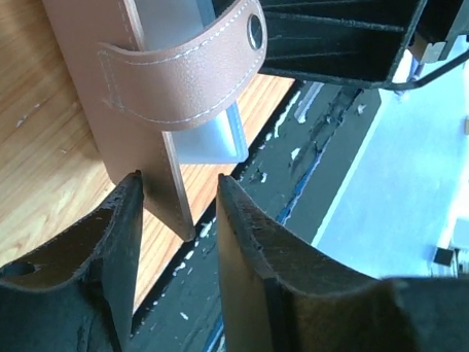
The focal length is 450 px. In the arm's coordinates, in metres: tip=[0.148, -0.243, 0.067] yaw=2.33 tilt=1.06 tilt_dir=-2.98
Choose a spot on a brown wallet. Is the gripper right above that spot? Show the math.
Brown wallet: at (155, 92)
Spot straight below the gripper: (78, 160)
Offset right in the image ≈ -0.030 m (measured parallel to the ground, though from here the point appears right of the landing spot)
Offset up in the image ≈ 0.030 m
Image right, in the arm's axes = (cos(yaw), sin(yaw)) = (cos(2.33), sin(2.33)) = (-0.688, 0.725)
Image up, in the arm's axes = (-sin(yaw), cos(yaw)) = (-0.725, -0.688)
Move = offset right · image right + offset up · image up = -0.030 · (-0.688, 0.725) + 0.030 · (-0.725, -0.688) = (-0.001, -0.042) m
New position = tip + move = (0.148, -0.243) + (-0.001, -0.042) = (0.147, -0.285) m
Length of the move = √((-0.001)² + (-0.042)²) = 0.042 m
Lined up (within 0.02 m)? 0.042 ≥ 0.02, so no
